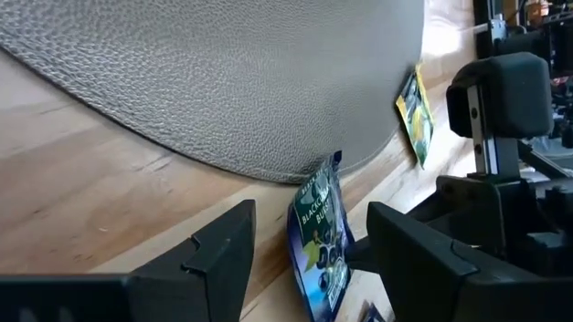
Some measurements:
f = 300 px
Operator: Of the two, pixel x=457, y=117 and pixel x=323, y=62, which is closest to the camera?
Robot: Pixel x=323, y=62.
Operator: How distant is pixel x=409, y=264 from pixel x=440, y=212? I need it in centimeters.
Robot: 10.8 centimeters.
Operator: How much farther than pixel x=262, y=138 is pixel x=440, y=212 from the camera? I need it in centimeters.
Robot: 5.3 centimeters.
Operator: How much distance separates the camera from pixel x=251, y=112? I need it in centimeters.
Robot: 11.2 centimeters.
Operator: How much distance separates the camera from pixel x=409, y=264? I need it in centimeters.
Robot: 7.7 centimeters.
